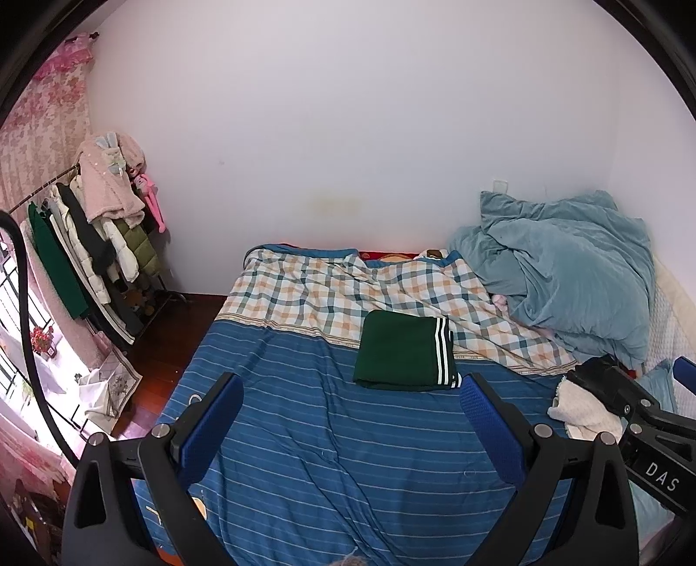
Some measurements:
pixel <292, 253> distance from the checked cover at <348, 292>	39.2 centimeters
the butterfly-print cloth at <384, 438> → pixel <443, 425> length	not in the image
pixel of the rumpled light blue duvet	<561, 270>
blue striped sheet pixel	<330, 453>
